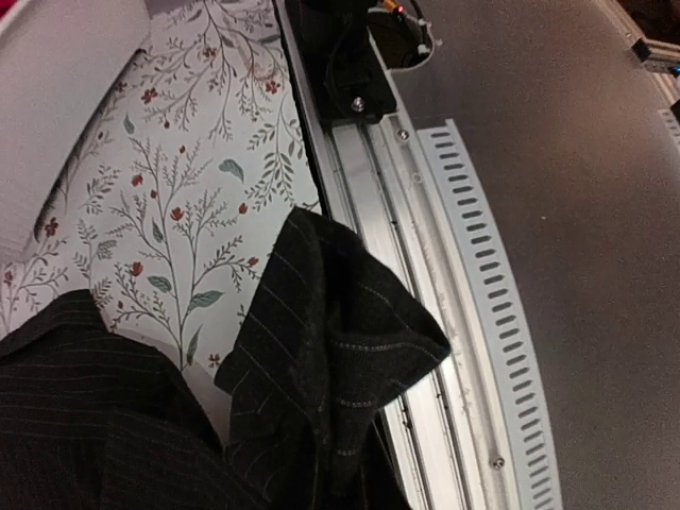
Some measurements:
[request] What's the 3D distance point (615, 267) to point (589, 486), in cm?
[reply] 20.1 cm or so.
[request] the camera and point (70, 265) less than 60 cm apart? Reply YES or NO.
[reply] YES
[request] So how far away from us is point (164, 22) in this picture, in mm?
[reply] 340 mm, roughly.
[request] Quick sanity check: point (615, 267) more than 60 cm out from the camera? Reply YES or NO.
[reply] NO
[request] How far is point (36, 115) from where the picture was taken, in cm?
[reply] Maybe 20.9 cm.
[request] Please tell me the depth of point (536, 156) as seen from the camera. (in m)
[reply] Around 0.295 m.
